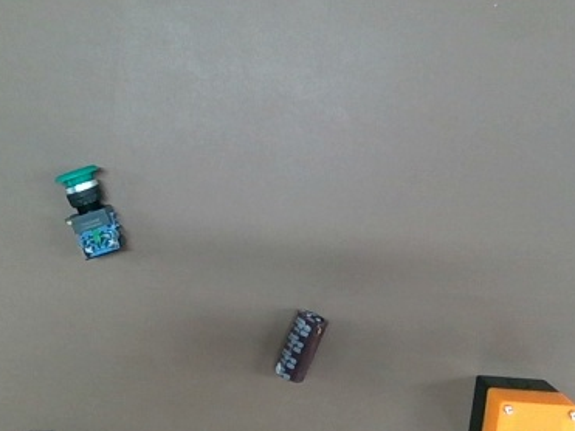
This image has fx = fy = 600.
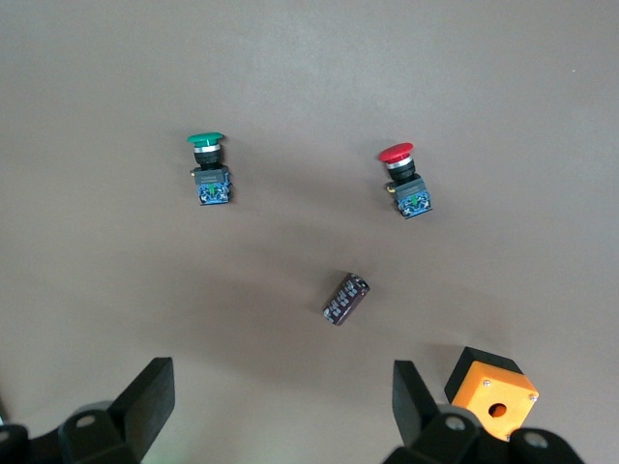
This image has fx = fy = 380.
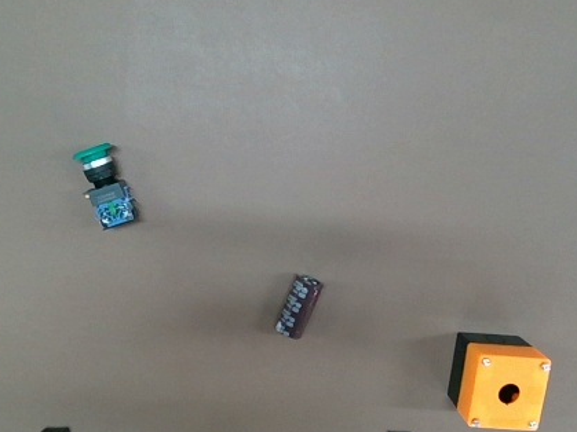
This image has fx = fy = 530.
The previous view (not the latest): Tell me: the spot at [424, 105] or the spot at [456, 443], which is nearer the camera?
spot at [456, 443]

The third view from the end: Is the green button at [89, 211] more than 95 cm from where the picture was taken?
No

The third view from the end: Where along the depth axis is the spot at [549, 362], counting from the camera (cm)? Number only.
58.2

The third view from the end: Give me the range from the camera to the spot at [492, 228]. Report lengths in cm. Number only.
56.5

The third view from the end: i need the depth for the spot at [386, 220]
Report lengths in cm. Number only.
56.0

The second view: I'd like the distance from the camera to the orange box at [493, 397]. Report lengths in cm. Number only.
44.1

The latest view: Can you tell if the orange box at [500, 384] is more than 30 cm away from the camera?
Yes

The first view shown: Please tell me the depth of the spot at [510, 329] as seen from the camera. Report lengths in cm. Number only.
57.7

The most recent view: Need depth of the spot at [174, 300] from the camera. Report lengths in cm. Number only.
55.5

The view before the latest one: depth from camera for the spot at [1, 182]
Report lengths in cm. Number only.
46.3

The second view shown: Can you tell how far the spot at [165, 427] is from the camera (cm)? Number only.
56.4

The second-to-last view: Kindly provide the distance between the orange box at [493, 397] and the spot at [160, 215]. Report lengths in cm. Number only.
46.0

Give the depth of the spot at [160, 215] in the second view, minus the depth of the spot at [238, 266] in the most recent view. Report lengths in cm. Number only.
-8.8

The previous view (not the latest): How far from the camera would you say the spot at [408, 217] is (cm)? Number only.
42.4

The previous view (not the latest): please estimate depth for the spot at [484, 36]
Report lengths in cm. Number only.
38.7

